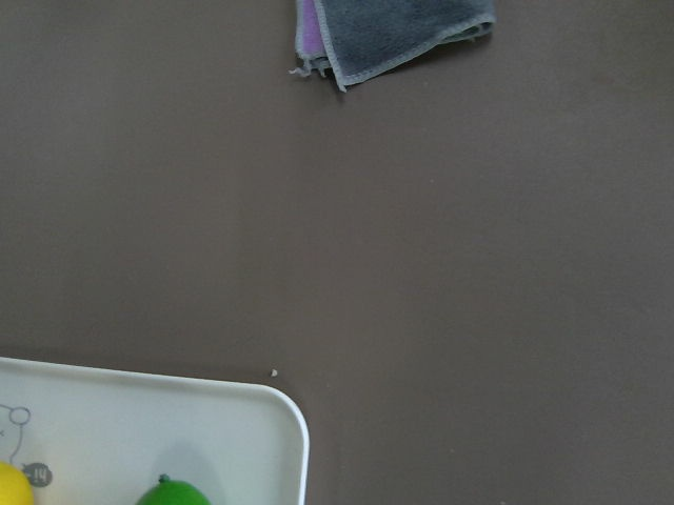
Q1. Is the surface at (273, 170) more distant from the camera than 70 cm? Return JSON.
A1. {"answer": false}

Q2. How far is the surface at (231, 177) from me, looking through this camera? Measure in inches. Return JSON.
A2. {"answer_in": 13.6}

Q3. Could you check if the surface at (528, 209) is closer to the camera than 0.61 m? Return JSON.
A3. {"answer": true}

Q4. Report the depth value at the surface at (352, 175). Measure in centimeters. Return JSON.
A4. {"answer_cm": 32.0}

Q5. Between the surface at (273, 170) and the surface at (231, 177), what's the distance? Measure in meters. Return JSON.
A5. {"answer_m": 0.032}

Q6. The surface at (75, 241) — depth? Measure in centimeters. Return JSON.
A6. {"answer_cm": 37.2}

